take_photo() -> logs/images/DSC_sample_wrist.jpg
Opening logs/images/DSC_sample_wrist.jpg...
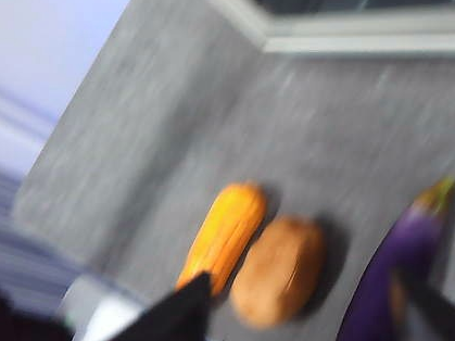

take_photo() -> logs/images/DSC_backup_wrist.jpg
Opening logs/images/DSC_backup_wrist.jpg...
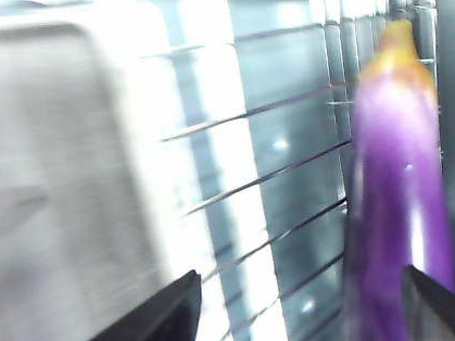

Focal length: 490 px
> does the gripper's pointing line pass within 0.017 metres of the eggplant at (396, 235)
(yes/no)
No
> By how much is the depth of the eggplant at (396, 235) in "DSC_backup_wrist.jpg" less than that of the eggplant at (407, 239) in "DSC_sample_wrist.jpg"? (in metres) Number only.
0.165
